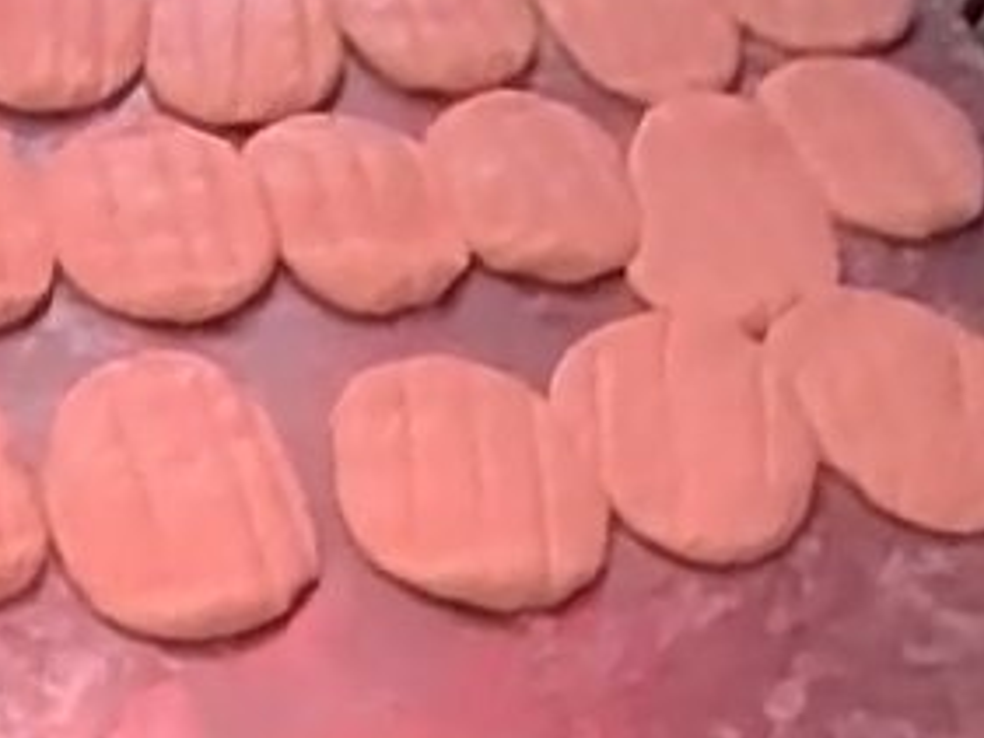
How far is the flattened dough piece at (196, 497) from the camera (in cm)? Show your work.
Opposite edges: (180, 351), (180, 644)
Actual size ≈ 9.8 cm
Size in pixels = 644 - 351 = 293 px
Focal length ≈ 2100 px
Depth = focal length × actual size / size in pixels = 2100 × 9.8 / 293 = 70.2 cm
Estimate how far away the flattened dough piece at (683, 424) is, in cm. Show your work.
Opposite edges: (629, 316), (763, 559)
Actual size ≈ 9.7 cm
Size in pixels = √((763 - 629)² + (559 - 316)²) = 277 px
Depth = focal length × actual size / size in pixels = 2100 × 9.7 / 277 = 73.5 cm
